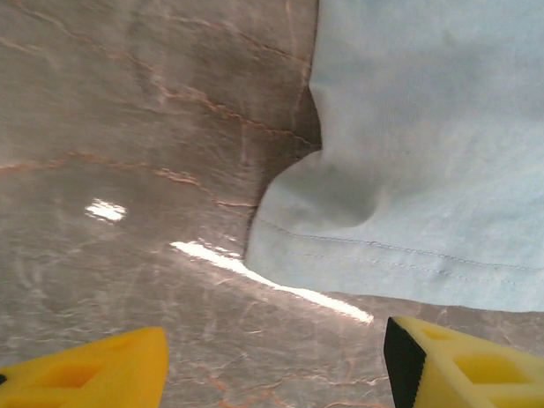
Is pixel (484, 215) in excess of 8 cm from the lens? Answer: yes
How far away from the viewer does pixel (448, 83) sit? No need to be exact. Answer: 11 cm
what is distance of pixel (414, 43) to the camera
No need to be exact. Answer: 11 cm
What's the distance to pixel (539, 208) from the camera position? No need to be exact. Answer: 13 cm
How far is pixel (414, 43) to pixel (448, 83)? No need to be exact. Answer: 2 cm
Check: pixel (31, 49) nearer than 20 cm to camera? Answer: yes
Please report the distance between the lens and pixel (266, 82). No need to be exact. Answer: 11 cm
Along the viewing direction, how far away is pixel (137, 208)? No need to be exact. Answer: 12 cm
